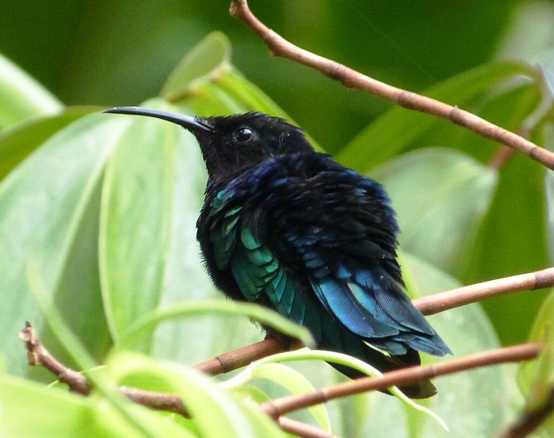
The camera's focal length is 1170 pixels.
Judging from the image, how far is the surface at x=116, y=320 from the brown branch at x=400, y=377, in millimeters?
135 millimeters
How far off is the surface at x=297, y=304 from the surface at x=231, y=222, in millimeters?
40 millimeters
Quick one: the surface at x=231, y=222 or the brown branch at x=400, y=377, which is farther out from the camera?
the surface at x=231, y=222
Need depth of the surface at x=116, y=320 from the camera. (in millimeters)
365 millimeters
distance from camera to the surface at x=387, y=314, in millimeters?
333 millimeters
